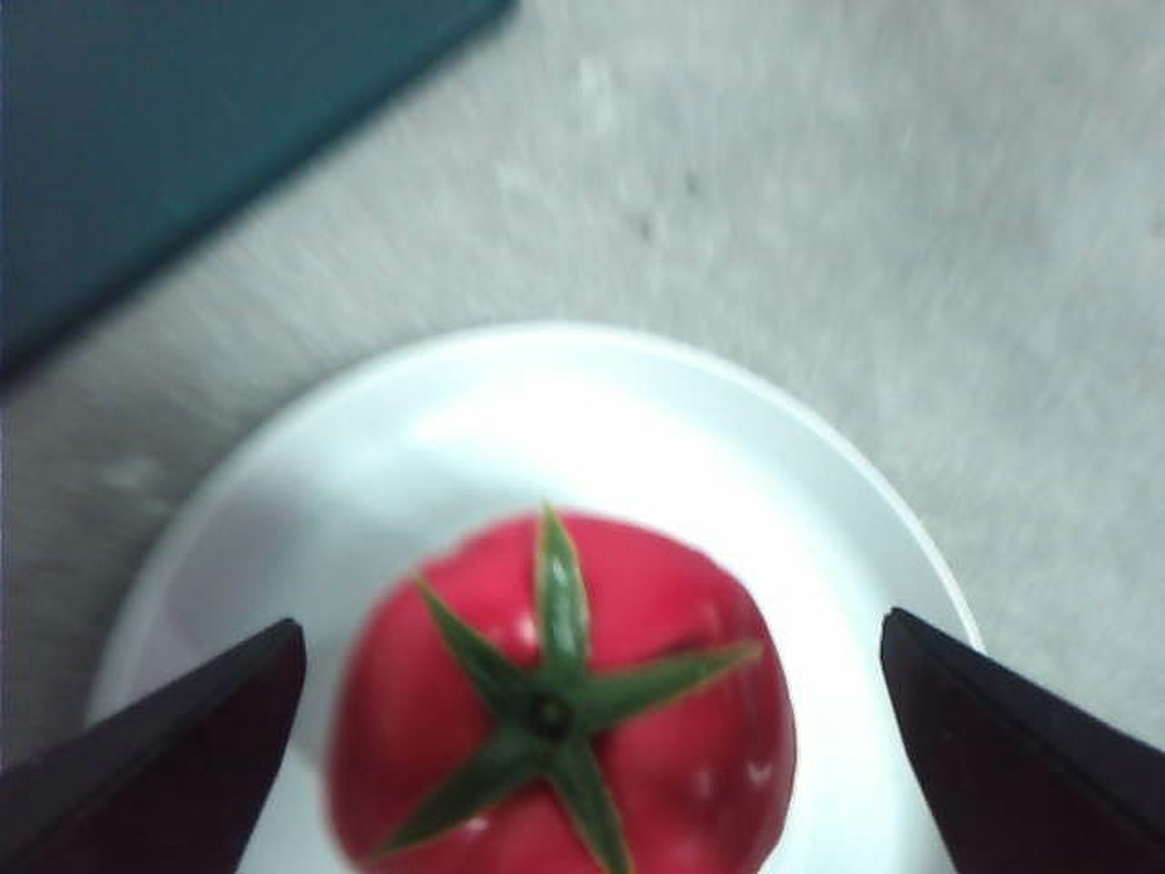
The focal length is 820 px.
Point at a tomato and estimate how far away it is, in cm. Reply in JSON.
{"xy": [565, 705], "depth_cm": 12.1}
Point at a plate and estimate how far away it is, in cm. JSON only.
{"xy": [446, 436], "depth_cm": 20.0}
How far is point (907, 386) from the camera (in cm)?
24.0
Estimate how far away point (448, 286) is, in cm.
22.3
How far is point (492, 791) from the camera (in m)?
0.117
